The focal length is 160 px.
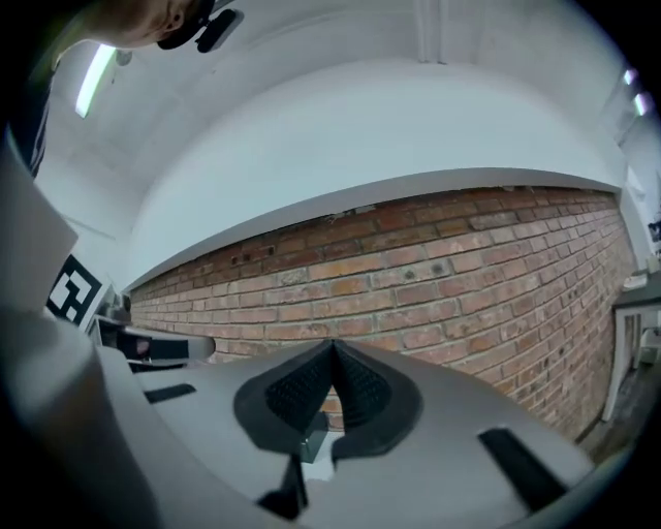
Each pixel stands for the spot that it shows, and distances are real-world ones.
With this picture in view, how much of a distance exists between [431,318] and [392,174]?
397 mm

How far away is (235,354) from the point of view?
1.619ft

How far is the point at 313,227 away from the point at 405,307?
0.393 m

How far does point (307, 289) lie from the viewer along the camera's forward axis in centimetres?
48.9

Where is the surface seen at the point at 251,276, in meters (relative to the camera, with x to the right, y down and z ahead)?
(-0.312, 0.046, 0.565)

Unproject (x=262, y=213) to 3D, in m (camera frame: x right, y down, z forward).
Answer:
(-0.209, -0.155, 0.438)

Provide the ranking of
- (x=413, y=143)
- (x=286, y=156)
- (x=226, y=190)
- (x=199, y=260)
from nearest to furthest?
1. (x=413, y=143)
2. (x=286, y=156)
3. (x=226, y=190)
4. (x=199, y=260)

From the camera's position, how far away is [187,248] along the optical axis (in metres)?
0.535

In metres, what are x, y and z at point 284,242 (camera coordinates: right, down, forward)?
(-0.176, -0.082, 0.562)

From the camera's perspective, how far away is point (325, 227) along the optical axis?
53.0cm

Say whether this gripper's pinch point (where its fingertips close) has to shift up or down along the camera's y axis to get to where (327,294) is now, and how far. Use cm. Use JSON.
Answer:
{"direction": "down", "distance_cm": 4.0}

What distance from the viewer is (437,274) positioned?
39.5cm

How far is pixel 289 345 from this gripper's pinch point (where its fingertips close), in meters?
0.421

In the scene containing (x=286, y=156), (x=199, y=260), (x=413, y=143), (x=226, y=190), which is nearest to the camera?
(x=413, y=143)

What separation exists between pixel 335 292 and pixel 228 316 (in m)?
0.453

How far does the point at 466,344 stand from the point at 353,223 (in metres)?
0.497

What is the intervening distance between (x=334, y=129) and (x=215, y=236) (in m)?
0.591

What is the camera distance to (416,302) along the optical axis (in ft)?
1.287

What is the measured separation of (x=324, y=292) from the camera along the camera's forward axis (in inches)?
18.52

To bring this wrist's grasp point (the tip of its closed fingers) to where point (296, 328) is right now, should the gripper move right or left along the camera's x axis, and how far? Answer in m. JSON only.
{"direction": "left", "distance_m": 0.103}

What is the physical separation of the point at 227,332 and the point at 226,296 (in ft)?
0.489

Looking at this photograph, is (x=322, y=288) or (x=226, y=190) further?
(x=226, y=190)

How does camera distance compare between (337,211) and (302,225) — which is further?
(302,225)

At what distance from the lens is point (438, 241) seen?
41.7 cm

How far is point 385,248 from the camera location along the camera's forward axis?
0.456 m

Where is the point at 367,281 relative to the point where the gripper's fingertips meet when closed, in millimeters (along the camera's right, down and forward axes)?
(110, -3, 339)

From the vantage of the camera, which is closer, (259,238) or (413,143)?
(413,143)
